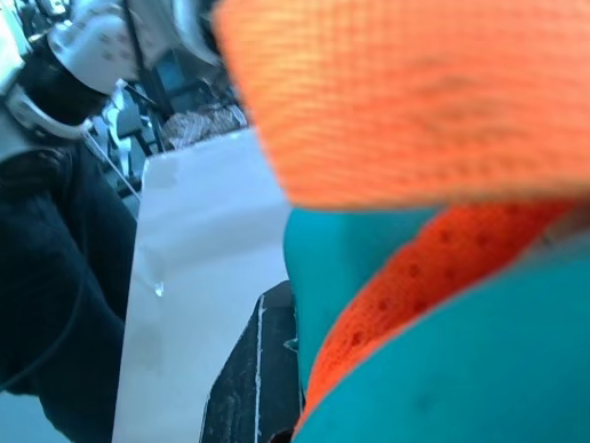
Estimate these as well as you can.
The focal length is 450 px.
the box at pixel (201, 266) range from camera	40.3 centimetres
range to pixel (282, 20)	5.6 centimetres
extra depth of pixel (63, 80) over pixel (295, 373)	25.4 centimetres
